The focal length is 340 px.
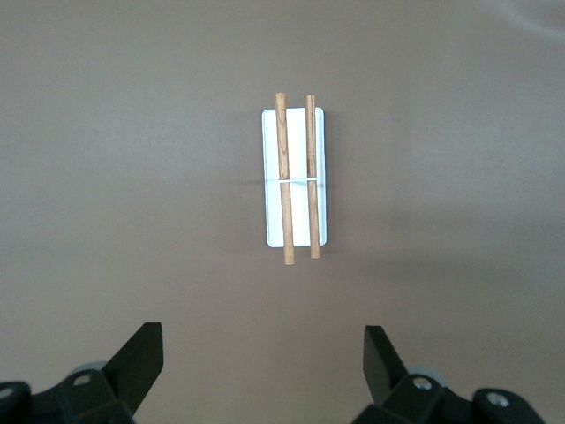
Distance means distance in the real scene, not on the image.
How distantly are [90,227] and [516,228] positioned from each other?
777 millimetres

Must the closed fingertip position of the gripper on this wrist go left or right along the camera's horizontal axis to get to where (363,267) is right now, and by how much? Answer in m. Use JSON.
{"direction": "right", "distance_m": 0.153}

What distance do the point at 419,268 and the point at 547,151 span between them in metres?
0.301

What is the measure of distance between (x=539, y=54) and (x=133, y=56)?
2.274 ft

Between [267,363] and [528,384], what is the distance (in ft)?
1.632

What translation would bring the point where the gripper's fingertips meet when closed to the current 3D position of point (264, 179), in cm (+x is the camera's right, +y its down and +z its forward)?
(-2.7, -12.6, 44.6)

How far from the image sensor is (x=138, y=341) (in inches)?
5.12

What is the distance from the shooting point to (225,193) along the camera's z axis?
0.615 metres

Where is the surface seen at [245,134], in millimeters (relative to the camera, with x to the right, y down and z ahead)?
(-69, -142, 601)

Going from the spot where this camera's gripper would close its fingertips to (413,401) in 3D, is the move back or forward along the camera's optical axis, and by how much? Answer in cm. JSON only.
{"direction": "back", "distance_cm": 6.7}

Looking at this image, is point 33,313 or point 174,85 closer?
point 174,85

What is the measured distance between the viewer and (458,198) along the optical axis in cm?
60.7

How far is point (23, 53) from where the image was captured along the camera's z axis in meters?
0.591

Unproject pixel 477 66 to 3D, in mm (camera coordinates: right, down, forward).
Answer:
(327, -254, 579)

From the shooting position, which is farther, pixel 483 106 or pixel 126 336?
pixel 126 336

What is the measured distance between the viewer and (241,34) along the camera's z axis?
0.581 metres

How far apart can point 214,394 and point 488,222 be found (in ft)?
1.996

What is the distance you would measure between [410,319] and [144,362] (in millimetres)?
595

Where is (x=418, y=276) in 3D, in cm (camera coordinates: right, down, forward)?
(24.3, 11.2, 62.6)

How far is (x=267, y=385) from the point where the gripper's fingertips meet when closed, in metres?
0.561

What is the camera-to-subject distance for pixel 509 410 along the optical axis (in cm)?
9.3

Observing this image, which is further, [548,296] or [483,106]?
[548,296]

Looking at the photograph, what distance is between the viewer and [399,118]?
592 mm

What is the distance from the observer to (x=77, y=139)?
0.607 metres

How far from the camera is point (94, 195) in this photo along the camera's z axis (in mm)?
619
